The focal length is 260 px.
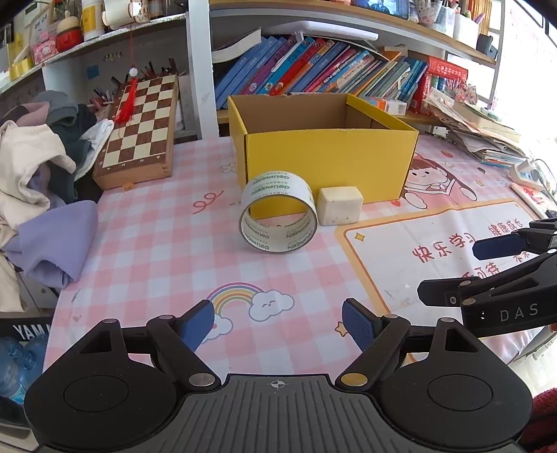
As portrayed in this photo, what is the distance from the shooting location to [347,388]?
0.186 ft

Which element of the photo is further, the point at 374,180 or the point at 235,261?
the point at 374,180

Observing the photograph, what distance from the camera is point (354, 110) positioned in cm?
44.4

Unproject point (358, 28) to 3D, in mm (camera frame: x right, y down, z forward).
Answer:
(248, -671, 587)

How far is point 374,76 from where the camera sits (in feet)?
1.89

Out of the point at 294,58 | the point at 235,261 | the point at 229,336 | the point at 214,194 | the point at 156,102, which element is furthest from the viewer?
the point at 294,58

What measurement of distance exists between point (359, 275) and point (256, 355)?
141mm

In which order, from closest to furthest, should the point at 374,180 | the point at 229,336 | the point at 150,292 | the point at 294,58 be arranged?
the point at 229,336
the point at 150,292
the point at 374,180
the point at 294,58

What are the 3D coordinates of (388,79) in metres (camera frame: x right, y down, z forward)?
(0.318, -0.469, 0.604)

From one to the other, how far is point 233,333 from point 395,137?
0.30m

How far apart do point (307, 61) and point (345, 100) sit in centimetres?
20.0

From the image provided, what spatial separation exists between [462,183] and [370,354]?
1.798 ft

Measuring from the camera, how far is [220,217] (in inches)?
13.52

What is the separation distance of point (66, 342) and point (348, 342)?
296 millimetres

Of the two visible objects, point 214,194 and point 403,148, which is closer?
point 403,148

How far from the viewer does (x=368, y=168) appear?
0.32 m

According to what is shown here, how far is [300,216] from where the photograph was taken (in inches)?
13.62

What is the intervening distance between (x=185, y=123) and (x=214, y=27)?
0.35 m

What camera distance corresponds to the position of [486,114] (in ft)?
1.65

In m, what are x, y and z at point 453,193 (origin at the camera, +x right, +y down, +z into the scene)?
(0.332, -0.091, 0.412)

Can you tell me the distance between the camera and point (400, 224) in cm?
33.9

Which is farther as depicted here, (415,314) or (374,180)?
(374,180)

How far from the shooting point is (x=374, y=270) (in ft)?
0.92
